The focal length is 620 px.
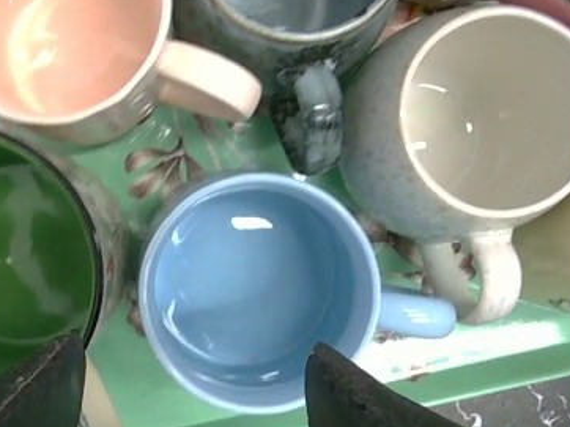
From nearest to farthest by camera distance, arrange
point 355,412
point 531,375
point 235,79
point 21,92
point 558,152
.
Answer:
point 355,412
point 235,79
point 558,152
point 21,92
point 531,375

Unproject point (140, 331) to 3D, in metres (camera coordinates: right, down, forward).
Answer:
(-0.073, 0.060, 0.304)

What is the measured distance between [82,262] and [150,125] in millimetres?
75

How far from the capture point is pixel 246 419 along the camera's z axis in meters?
0.311

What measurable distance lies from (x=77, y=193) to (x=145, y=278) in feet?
0.139

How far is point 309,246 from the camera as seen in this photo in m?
0.298

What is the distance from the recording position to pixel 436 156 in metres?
0.313

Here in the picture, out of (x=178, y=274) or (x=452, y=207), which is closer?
(x=452, y=207)

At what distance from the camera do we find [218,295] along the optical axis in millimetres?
303

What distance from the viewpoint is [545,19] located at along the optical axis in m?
0.245

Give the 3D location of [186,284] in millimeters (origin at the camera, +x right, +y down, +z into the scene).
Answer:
(-48, 35, 300)

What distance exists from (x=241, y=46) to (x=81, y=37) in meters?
0.099

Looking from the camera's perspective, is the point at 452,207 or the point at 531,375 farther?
the point at 531,375

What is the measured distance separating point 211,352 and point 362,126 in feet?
0.425

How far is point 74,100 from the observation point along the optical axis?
0.949ft

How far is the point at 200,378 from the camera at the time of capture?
0.235 metres

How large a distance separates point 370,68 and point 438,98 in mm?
65

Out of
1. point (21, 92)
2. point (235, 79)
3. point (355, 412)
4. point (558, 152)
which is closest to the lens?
point (355, 412)

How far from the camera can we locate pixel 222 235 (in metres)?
0.302

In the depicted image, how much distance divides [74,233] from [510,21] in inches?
8.12

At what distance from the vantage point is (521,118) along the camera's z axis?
27.7 cm

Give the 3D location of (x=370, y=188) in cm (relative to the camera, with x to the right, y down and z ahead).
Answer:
(3.5, -1.0, 26.4)
